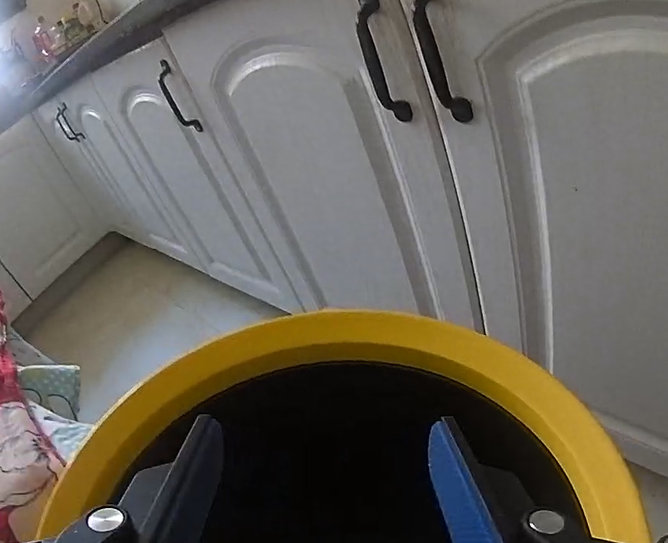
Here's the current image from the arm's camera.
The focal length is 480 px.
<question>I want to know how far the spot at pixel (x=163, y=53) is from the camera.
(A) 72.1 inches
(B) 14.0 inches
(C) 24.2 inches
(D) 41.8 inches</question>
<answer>C</answer>
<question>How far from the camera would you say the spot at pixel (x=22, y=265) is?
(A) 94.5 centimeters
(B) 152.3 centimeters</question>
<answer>B</answer>
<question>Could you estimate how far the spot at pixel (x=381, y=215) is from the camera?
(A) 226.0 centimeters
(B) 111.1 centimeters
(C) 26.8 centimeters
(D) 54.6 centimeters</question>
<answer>D</answer>
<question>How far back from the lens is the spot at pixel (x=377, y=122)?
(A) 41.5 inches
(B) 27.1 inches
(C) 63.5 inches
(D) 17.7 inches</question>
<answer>D</answer>
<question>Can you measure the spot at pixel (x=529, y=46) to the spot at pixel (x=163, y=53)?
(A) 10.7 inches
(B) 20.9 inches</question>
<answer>B</answer>
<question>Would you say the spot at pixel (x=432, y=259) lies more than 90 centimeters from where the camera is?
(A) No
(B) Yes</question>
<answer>A</answer>
